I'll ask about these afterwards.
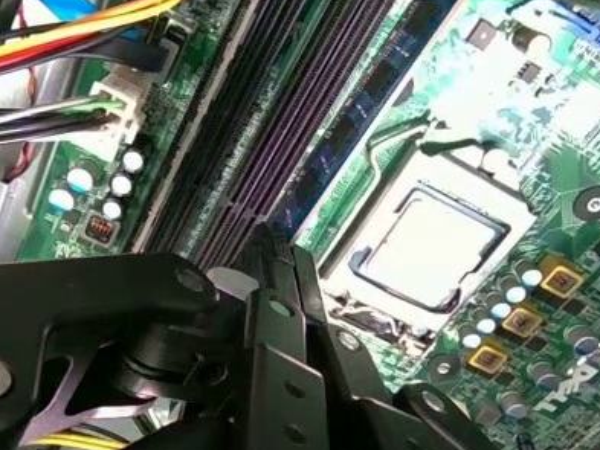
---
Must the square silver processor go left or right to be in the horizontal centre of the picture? Left
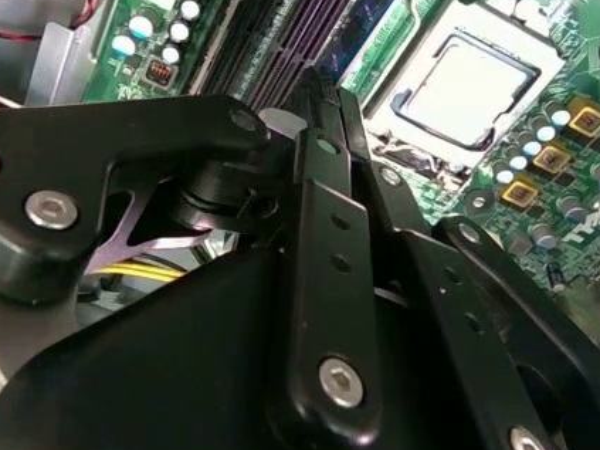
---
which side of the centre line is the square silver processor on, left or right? Right
